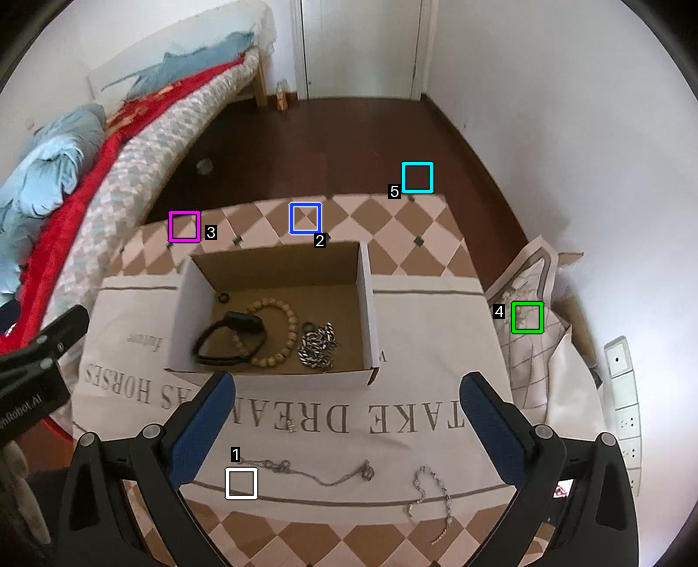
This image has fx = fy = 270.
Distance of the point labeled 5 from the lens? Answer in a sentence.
In this image, the depth of the point labeled 5 is roughly 1.116 m.
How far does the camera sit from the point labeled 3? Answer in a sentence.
The picture puts the point labeled 3 at a depth of 0.356 m.
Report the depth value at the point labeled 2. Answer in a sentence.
The range from the camera to the point labeled 2 is 0.356 m.
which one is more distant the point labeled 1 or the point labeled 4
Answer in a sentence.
Between the point labeled 1 and the point labeled 4, the greater distance from the camera belongs to the point labeled 4.
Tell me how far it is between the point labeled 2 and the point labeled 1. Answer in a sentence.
distance from the point labeled 2 to the point labeled 1 is roughly 0.331 m
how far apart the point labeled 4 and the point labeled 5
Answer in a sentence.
The actual distance between the point labeled 4 and the point labeled 5 is close to 0.829 m.
